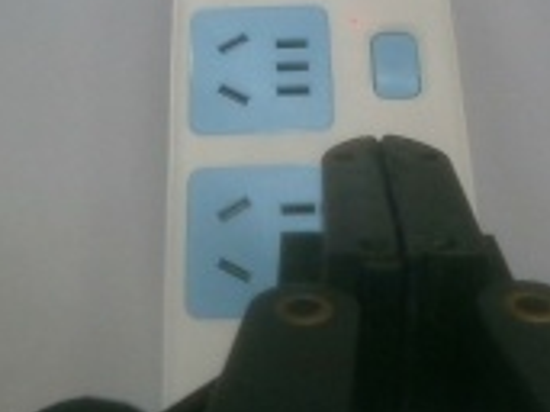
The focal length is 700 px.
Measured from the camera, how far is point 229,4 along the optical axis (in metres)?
0.17

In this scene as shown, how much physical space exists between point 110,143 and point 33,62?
3.5 cm

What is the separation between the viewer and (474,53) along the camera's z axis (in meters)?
0.20

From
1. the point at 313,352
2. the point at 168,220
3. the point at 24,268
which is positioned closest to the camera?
the point at 313,352

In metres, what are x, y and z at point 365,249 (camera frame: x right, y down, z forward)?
(0.011, 0.005, 0.084)

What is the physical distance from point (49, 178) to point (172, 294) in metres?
0.06

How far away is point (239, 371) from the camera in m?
0.07

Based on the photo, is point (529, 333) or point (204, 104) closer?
point (529, 333)

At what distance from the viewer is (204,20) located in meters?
0.17

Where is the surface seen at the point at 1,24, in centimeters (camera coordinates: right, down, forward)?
(-8.0, -5.4, 20.6)

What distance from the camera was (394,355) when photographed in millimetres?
83

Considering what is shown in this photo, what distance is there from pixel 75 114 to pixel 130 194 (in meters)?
0.03

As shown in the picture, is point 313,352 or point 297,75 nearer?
point 313,352

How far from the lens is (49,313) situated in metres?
0.18

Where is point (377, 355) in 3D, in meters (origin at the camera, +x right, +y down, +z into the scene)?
(0.012, 0.017, 0.083)

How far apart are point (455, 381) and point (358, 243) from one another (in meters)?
0.02

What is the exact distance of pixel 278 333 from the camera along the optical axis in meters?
0.07

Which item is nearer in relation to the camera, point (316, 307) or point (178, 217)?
point (316, 307)

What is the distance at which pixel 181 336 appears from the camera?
0.15 meters

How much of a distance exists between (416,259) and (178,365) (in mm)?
83

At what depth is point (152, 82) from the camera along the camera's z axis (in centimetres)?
20.0

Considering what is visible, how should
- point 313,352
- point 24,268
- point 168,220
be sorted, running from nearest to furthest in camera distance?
point 313,352 < point 168,220 < point 24,268
